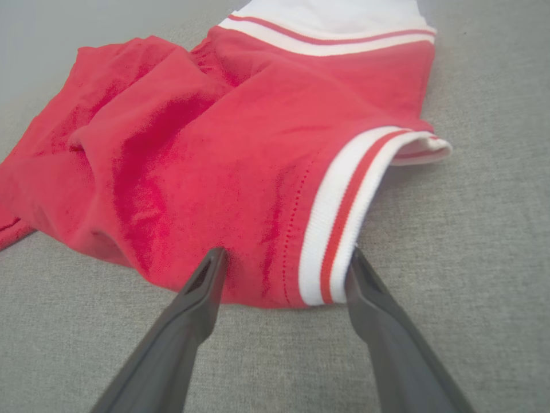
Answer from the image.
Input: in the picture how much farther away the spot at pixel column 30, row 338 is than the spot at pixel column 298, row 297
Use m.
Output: The spot at pixel column 30, row 338 is farther by 0.074 meters.
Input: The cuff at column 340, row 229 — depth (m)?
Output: Somewhere near 0.087 meters.
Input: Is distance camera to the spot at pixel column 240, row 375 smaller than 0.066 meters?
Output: no
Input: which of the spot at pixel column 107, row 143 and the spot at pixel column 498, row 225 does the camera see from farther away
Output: Looks like the spot at pixel column 107, row 143.
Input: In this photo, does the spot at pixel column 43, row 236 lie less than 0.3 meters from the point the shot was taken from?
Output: yes
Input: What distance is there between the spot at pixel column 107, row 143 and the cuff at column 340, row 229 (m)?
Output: Straight line: 0.114 meters.
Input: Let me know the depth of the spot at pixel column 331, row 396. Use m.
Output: Approximately 0.095 meters.
